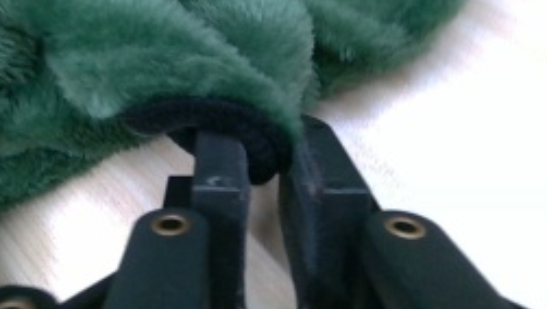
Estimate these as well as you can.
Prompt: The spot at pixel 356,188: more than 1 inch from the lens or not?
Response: yes

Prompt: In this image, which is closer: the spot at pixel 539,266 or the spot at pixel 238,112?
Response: the spot at pixel 238,112

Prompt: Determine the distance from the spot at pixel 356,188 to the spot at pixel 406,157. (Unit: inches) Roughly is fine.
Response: 2 inches

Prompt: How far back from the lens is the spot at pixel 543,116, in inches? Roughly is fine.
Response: 5 inches

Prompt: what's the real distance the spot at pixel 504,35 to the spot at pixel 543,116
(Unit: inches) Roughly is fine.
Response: 1 inch

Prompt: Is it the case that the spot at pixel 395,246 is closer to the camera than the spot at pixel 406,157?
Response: yes

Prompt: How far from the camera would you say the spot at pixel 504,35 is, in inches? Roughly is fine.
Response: 5 inches

